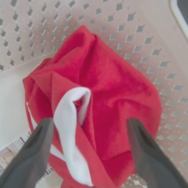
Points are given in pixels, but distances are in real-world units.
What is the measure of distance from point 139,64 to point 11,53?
0.408 ft

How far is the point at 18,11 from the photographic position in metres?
0.140

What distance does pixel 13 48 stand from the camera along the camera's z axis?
179mm

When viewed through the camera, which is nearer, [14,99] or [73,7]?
[73,7]

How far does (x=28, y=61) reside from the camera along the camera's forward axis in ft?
0.706

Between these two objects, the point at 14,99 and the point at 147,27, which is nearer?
the point at 147,27

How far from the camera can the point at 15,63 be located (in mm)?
204

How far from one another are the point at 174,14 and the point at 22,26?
0.394ft

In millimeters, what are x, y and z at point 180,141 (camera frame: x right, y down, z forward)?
(80, 44, 171)

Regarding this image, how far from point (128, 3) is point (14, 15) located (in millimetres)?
88

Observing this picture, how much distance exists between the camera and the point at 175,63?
0.150m

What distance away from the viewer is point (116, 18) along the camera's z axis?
0.519 feet

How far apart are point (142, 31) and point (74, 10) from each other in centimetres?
6.1

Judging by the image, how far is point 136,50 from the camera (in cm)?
16.6

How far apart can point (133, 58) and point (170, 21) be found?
0.046 m

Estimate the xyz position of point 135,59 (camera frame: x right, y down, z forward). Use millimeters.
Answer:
(38, -31, 172)

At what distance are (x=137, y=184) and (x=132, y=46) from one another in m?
0.140

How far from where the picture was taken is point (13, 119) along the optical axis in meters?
0.211

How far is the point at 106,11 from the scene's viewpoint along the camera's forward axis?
0.158 meters

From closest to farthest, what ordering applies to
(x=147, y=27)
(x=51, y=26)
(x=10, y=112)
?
(x=147, y=27) < (x=51, y=26) < (x=10, y=112)

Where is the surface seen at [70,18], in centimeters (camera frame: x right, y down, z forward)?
(-2.1, -6.8, 17.0)

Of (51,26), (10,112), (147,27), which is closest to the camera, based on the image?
(147,27)

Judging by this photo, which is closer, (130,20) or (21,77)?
(130,20)
